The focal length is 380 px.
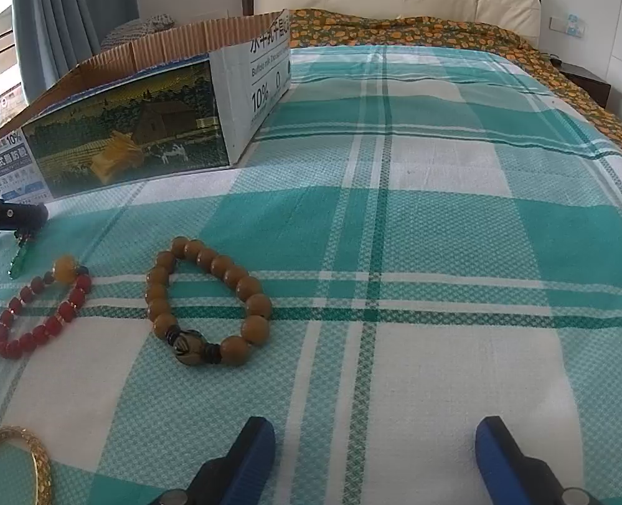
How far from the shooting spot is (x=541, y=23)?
5.729 ft

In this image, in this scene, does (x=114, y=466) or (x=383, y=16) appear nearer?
(x=114, y=466)

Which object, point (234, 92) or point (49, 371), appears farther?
point (234, 92)

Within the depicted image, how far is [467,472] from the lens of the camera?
0.304 ft

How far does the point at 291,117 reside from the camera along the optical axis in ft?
1.034

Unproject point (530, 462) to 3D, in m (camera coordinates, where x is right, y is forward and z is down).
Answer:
(0.052, 0.070, 0.049)

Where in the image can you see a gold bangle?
(10, 497)

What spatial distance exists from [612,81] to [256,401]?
9.153ft

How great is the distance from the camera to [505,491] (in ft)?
0.229

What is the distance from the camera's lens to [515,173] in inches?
8.53

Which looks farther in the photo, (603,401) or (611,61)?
(611,61)

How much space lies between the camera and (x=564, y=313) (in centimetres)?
13.2

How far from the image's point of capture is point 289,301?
0.156 metres

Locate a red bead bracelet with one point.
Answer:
[41, 307]

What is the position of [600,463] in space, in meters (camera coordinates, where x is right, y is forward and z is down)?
(0.093, 0.083, 0.066)

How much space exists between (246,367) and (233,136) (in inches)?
6.47

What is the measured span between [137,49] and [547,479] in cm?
49.4

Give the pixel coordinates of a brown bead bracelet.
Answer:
[209,311]

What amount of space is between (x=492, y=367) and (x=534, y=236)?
8.6cm

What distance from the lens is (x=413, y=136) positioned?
0.859 feet
